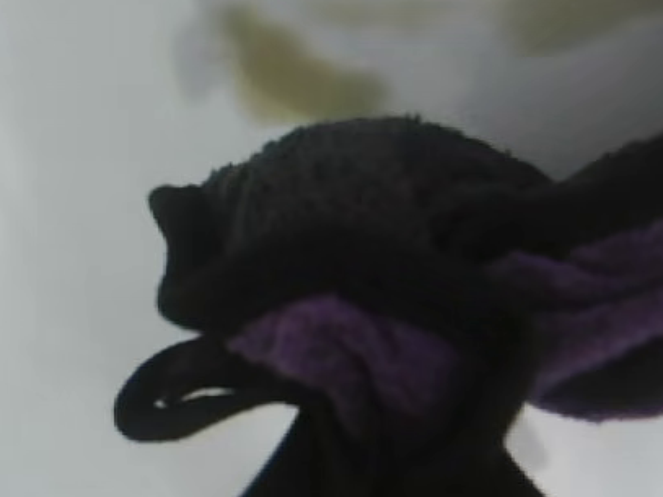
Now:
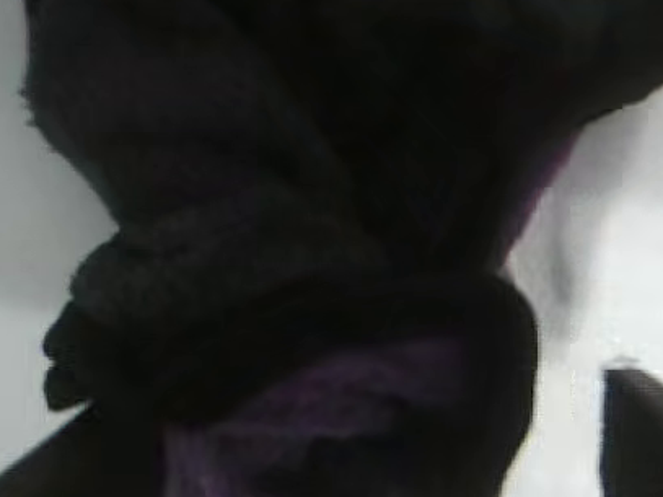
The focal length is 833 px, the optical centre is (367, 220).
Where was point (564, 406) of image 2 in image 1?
out of view
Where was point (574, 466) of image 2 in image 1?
out of view
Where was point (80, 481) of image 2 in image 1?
on the gripper
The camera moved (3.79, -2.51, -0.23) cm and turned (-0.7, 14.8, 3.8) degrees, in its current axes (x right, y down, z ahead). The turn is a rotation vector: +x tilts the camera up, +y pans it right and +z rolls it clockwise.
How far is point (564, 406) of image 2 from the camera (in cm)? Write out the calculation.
Match in image 1: out of view, so can't triangulate
Depth: about 15.7 cm
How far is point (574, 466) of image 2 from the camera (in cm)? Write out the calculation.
Match in image 1: out of view, so can't triangulate
Depth: about 16.2 cm
